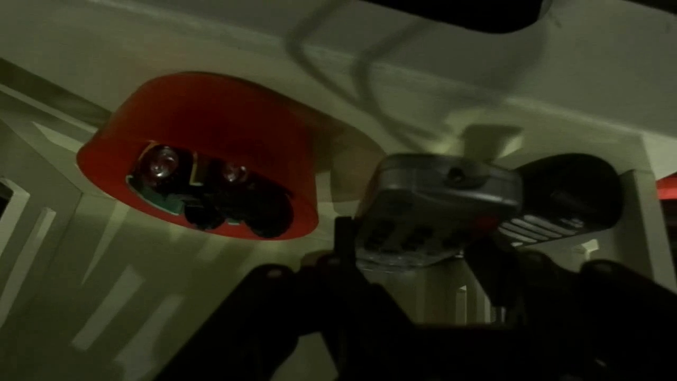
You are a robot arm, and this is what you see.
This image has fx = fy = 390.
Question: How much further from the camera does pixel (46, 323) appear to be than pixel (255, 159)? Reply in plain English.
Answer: The depth gap between pixel (255, 159) and the farther pixel (46, 323) is 16.0 cm.

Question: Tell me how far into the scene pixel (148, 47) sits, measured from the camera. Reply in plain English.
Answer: From where the picture was taken, pixel (148, 47) is about 17.5 cm away.

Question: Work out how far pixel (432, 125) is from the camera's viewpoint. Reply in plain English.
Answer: From the lens, pixel (432, 125) is about 19.9 cm away.

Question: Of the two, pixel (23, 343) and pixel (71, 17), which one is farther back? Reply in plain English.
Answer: Of pixel (23, 343) and pixel (71, 17), the camera is farther from pixel (23, 343).

